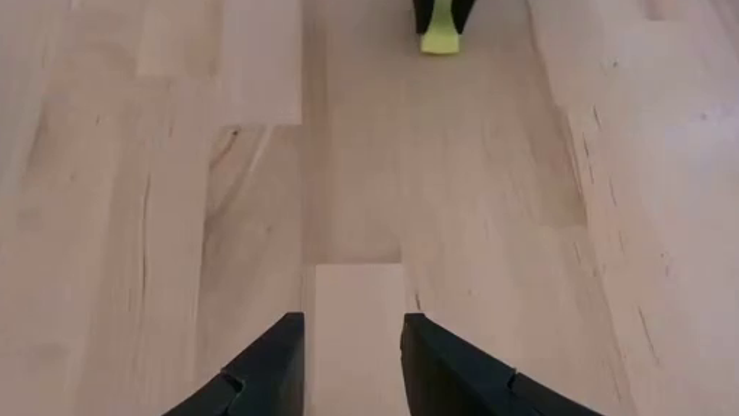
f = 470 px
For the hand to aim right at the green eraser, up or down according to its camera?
up
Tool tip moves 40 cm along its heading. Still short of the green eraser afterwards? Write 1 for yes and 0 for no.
0
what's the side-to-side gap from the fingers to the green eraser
6.1 cm to the right
